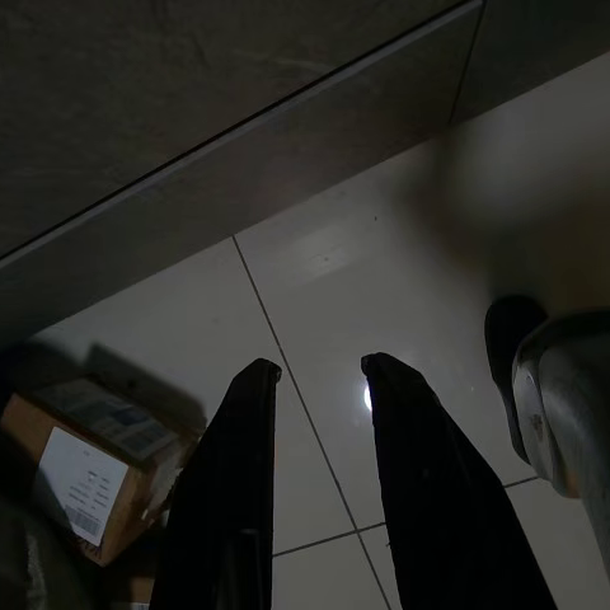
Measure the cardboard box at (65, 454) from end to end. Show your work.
Real size ≈ 22.6 cm
Endpoints: (0, 420), (162, 506)
Size in the image = √((162 - 0)² + (506 - 420)²) = 183 px
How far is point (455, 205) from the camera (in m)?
0.634
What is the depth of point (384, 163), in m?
0.658
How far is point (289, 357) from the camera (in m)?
0.701
